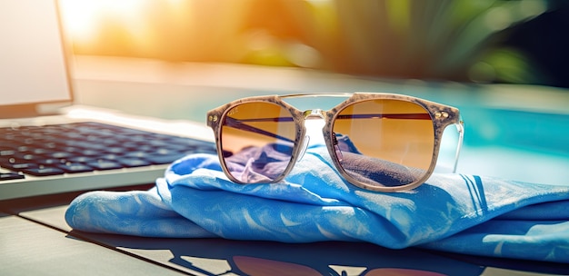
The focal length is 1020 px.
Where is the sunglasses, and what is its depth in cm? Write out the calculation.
Position in the image: (347, 134)
Opposite edges: (214, 134), (462, 138)
Size in the image = sqrt((462 - 214)^2 + (138 - 134)^2) = 248 px
Physical size ≈ 13.7 cm
Distance = focal length * physical size / size in the image = 1020 * 13.7 / 248 = 56.3 cm
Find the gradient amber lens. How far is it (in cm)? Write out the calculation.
Position in the image: (384, 142)
Opposite edges: (334, 134), (434, 149)
Size in the image = sqrt((434 - 334)^2 + (149 - 134)^2) = 101 px
Physical size ≈ 5.5 cm
Distance = focal length * physical size / size in the image = 1020 * 5.5 / 101 = 55.5 cm
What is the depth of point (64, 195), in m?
0.619
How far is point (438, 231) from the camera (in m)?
0.501
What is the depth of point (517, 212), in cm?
52.2
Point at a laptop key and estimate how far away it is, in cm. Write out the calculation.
Position in the image: (75, 168)
Opposite edges: (59, 166), (93, 170)
Size in the image = sqrt((93 - 59)^2 + (170 - 166)^2) = 34 px
Physical size ≈ 2.1 cm
Distance = focal length * physical size / size in the image = 1020 * 2.1 / 34 = 63.0 cm
